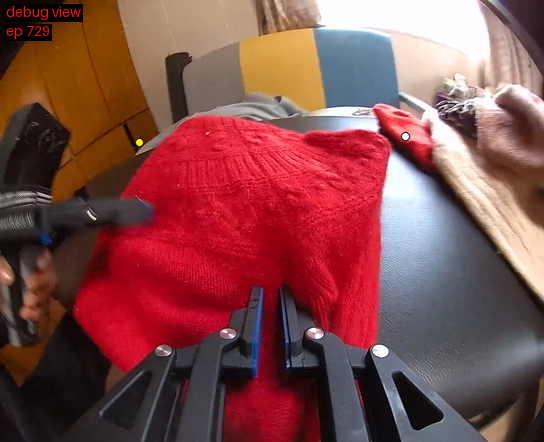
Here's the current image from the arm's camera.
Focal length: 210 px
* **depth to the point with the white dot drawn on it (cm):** 28
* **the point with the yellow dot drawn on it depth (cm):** 116
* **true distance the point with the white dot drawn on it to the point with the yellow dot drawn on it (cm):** 155
